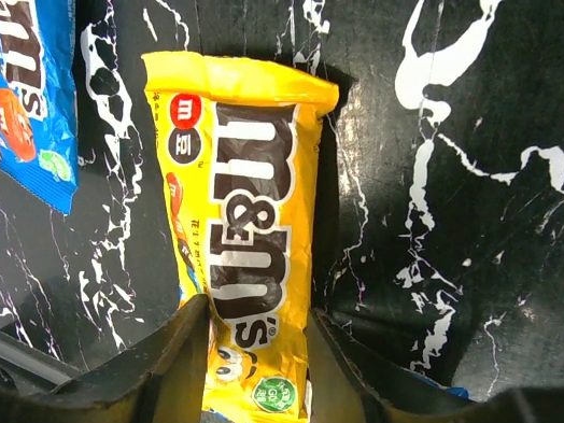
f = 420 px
> To bring the yellow candy bag near x=237, y=121 to the blue candy bag near x=26, y=37, should the robot move it toward the left or the right side of the image?
left
> Up or down in the image: which way must the yellow candy bag near x=237, y=121 move to reach the blue candy bag near x=26, y=37?
up
